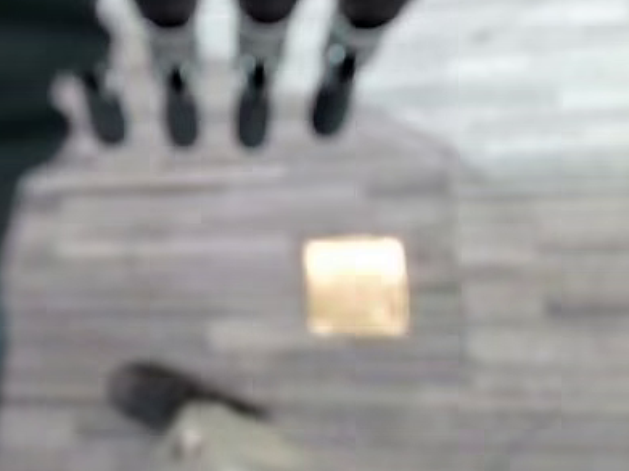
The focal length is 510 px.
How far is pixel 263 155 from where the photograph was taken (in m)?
0.630

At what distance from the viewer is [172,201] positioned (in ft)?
2.026

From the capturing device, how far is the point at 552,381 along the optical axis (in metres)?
0.581

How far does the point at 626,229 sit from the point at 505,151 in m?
0.145

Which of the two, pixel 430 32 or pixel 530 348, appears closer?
pixel 530 348

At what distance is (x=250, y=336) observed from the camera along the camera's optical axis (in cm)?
58.6

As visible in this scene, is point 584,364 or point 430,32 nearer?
point 584,364

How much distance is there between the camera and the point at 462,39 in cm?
65.7

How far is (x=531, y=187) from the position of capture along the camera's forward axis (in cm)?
62.1

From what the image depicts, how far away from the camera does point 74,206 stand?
617mm

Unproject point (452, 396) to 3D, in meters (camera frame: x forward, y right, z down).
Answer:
(0.577, 0.142, 0.170)

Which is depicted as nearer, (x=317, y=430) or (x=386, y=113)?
(x=317, y=430)

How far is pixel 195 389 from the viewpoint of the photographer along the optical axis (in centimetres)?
57.3

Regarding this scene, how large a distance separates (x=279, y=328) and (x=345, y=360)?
80 millimetres

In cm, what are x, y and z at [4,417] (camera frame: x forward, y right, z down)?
(56.7, -37.2, 22.0)

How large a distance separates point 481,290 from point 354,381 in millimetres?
172

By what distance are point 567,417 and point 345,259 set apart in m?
0.270

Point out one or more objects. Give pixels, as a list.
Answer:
- small yellow floor plate [354,288]
